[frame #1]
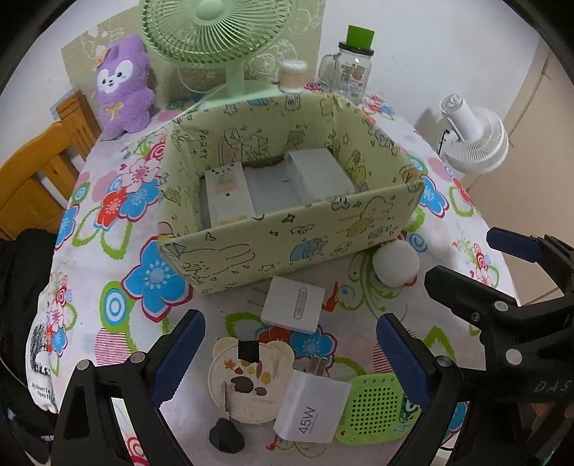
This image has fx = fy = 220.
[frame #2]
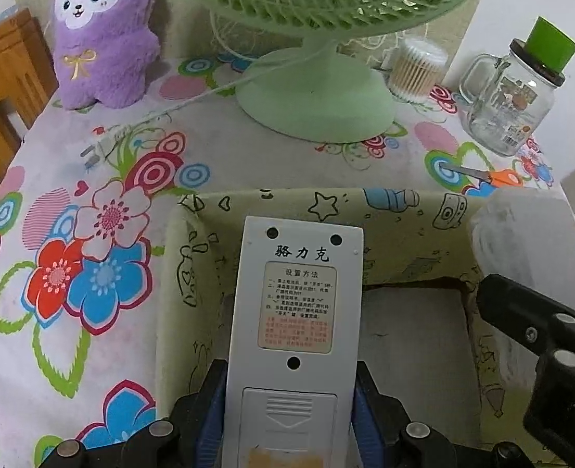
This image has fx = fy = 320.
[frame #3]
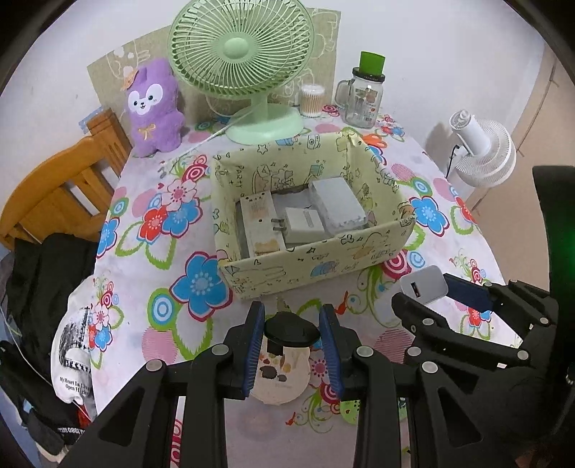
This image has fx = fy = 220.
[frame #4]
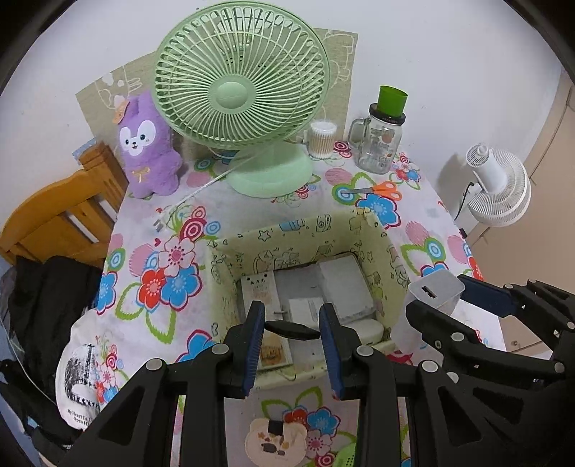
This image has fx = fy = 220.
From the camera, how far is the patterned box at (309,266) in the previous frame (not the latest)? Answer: 8.1 in
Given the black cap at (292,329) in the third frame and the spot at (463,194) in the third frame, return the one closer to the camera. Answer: The black cap at (292,329) in the third frame
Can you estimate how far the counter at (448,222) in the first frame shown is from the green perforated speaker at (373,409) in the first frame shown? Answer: 10.4 in
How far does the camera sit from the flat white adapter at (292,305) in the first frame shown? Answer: 6.8 in
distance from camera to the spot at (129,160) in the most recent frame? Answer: 12.6 in
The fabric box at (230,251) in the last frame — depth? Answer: 9.3 in
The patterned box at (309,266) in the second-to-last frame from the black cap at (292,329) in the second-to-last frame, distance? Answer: 3.7 in
